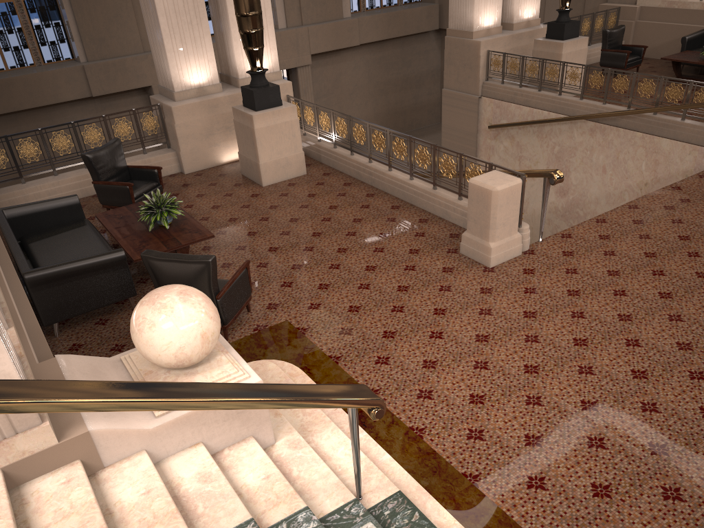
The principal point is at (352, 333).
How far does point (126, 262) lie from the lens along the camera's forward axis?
18.2 ft

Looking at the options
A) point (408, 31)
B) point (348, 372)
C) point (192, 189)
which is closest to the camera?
point (348, 372)

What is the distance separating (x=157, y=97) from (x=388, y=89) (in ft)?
37.4

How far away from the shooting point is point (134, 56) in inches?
553

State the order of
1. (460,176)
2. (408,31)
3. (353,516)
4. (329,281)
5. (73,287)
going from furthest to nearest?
(408,31) → (460,176) → (329,281) → (73,287) → (353,516)

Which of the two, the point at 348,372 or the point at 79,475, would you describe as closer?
the point at 79,475

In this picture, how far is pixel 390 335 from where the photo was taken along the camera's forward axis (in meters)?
5.20

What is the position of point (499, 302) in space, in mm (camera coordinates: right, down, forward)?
(1340, -279, 5504)

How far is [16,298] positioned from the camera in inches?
188

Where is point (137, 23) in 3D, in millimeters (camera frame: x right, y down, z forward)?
(-4971, -7207, 14059)

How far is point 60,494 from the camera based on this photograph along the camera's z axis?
2864mm

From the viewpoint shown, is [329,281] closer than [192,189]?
Yes

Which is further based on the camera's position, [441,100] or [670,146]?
[441,100]

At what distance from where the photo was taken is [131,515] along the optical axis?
2892mm

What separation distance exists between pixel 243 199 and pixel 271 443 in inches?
198

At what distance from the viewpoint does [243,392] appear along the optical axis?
272 cm

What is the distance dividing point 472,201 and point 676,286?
202 centimetres

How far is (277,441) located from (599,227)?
4607 mm

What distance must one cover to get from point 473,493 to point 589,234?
3892 mm

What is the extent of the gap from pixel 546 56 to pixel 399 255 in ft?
21.9

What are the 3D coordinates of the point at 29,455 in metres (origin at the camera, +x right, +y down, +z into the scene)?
(-1.54, 0.58, 2.90)

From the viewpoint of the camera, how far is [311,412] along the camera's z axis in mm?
4231

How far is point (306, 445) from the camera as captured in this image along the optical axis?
3762 millimetres
